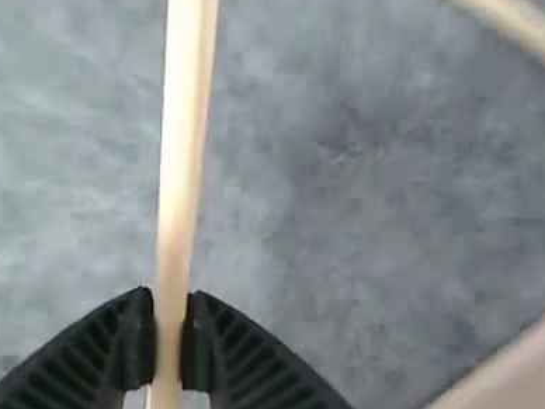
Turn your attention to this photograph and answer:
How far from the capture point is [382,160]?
0.711ft

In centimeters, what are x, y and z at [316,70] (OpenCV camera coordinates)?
(1.4, -4.2, 20.6)

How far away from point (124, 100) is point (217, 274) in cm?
6.6

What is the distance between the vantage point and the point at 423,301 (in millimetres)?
232

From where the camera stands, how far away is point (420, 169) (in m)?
0.22

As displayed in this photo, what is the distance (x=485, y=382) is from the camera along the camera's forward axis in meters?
0.24

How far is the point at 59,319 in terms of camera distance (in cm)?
20.6

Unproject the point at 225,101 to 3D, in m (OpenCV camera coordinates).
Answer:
(-0.015, -0.033, 0.203)

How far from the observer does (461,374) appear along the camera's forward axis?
0.24 metres

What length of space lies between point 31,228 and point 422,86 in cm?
13.5

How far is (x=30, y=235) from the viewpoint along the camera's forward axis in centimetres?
20.0

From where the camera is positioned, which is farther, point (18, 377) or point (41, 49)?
point (41, 49)

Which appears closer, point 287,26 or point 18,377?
point 18,377

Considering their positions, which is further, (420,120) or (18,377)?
(420,120)

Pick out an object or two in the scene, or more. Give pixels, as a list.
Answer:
- chopstick [183,83]

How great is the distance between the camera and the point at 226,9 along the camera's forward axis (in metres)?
0.20

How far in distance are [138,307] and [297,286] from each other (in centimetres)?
10.5

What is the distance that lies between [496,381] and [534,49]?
114 mm
